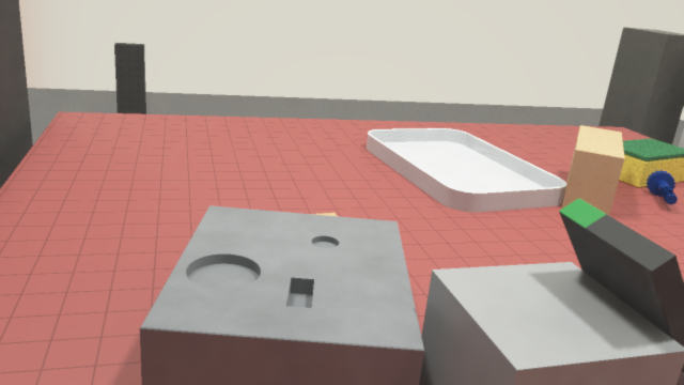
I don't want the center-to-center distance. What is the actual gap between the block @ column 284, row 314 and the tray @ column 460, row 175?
178 millimetres
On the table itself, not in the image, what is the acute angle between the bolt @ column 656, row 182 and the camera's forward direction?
15°
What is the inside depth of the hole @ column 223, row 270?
6 millimetres
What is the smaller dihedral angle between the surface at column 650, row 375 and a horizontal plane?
90°
